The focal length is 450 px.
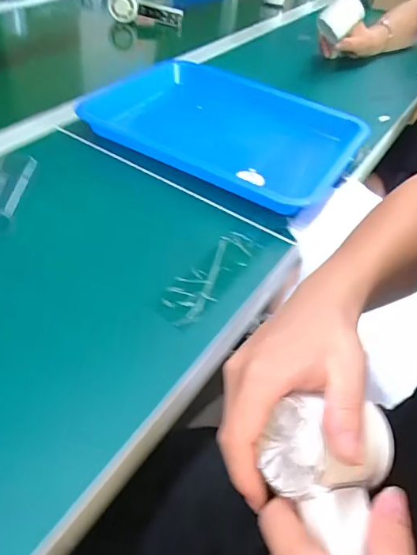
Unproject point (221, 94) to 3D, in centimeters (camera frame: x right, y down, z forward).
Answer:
(1.9, -28.5, 70.3)

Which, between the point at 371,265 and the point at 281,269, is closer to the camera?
the point at 371,265

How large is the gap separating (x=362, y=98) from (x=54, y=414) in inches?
36.68

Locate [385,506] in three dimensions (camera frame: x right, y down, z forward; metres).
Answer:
(0.091, 0.118, 0.241)

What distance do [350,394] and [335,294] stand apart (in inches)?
3.51

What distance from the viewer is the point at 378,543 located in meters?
0.23

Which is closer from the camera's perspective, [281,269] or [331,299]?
[331,299]

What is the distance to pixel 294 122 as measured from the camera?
0.67 meters

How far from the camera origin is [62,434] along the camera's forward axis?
46.5 centimetres

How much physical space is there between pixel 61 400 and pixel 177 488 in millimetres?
151

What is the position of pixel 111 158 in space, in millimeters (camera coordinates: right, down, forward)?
(-122, -150, 563)

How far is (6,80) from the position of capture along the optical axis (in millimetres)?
1051

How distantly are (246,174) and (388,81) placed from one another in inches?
26.43

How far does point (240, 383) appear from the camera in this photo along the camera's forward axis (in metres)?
0.26

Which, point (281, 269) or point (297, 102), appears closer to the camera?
point (281, 269)

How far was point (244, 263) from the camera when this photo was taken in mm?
455

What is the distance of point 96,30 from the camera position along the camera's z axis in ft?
3.25

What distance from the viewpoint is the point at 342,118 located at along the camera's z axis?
0.65m

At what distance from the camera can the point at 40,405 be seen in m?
0.47

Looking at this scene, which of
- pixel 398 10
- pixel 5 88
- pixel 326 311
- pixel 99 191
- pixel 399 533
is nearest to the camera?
pixel 399 533

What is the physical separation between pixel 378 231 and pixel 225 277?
0.14 m

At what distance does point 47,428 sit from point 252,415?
11.62 inches

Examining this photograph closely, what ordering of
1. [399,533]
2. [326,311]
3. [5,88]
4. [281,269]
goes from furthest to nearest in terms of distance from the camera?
1. [5,88]
2. [281,269]
3. [326,311]
4. [399,533]
